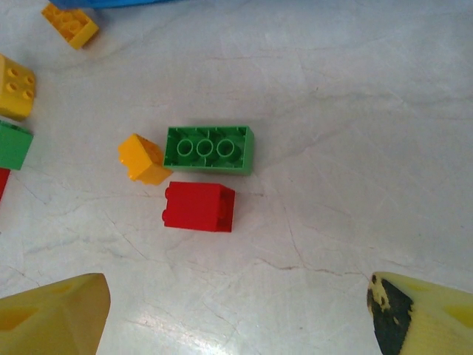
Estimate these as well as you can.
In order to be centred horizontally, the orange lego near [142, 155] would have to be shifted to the right.
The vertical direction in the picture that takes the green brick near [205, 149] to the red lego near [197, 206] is down.
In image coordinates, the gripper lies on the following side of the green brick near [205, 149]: right.
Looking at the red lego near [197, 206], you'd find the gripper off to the right in this shot.
